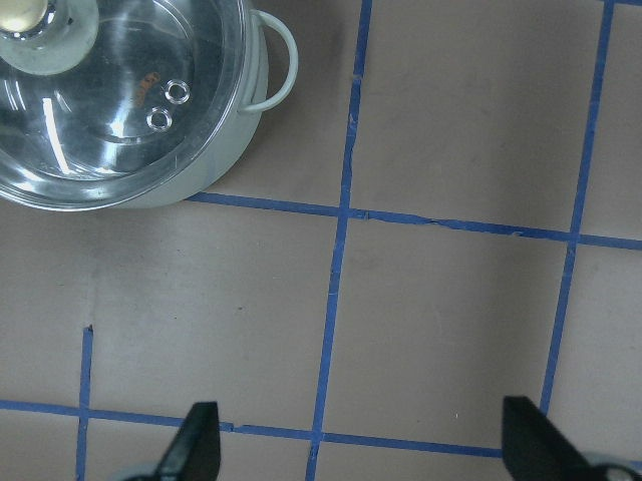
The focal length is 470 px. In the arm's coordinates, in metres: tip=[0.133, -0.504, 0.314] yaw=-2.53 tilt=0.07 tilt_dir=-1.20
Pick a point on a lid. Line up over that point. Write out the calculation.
Lid: at (109, 90)
Going straight down, the gripper lands at: (330, 284)
Gap right in the image ~ -0.166 m
Gap up in the image ~ 0.166 m
Image right, in the arm's axes = (cos(yaw), sin(yaw)) = (cos(-2.53), sin(-2.53)) = (-0.819, -0.574)
Image up, in the arm's axes = (-sin(yaw), cos(yaw)) = (0.574, -0.819)
Move = gap right * image right + gap up * image up = -0.166 * (-0.819, -0.574) + 0.166 * (0.574, -0.819) = (0.231, -0.041) m
Target = tip + move = (0.133, -0.504) + (0.231, -0.041) = (0.364, -0.545) m
Distance to move = sqrt(0.231**2 + (-0.041)**2) = 0.235 m
Lined up already (within 0.02 m)? 0.235 >= 0.02, so no
